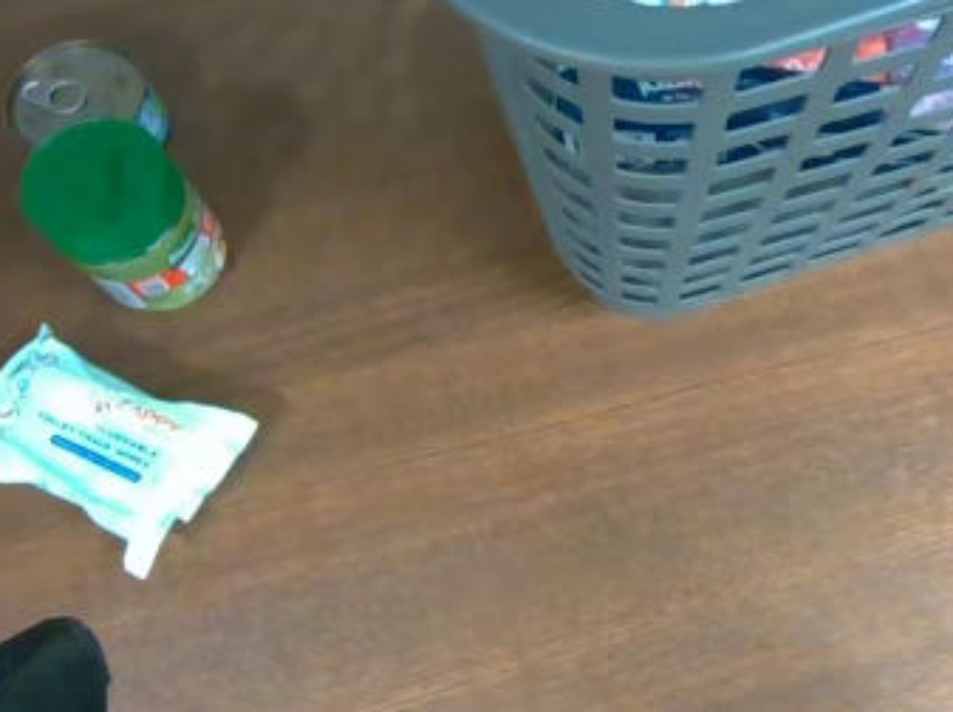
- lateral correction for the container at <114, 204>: Left
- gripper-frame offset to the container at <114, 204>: 225 mm to the left / 54 mm down / 328 mm forward
